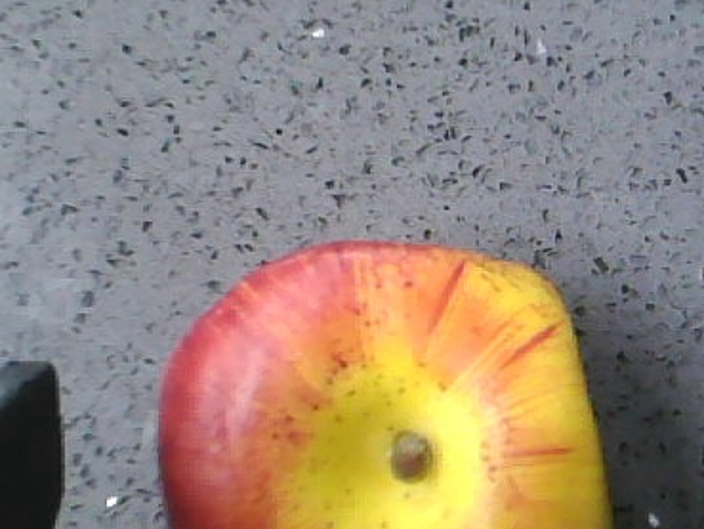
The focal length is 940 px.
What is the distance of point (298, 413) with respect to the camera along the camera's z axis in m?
0.128

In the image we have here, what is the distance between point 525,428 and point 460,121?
8.7 cm

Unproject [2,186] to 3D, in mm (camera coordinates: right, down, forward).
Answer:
(-70, -16, 192)

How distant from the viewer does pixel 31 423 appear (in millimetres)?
110

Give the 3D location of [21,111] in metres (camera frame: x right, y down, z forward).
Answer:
(-0.067, -0.031, 0.194)

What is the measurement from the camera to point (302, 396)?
0.421 ft

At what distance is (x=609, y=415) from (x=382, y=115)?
7.6 cm

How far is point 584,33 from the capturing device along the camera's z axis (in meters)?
0.197

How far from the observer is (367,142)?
19.4 cm

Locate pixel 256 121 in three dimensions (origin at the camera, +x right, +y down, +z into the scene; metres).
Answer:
(-0.020, -0.030, 0.194)

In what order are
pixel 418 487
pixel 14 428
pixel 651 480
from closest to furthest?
1. pixel 14 428
2. pixel 418 487
3. pixel 651 480

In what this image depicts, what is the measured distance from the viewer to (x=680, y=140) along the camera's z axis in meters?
0.194

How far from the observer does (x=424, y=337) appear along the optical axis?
129mm

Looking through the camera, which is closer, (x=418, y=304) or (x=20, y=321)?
(x=418, y=304)

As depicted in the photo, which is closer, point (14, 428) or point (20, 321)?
point (14, 428)

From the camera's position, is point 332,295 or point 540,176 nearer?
point 332,295

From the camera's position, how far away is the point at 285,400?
12.8cm

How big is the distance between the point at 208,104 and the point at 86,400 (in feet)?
0.208

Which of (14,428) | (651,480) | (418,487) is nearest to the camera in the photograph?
(14,428)

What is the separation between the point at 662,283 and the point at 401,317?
84mm

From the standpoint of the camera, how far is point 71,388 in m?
0.188

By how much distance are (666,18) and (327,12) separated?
0.239ft

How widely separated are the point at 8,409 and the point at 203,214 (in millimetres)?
92
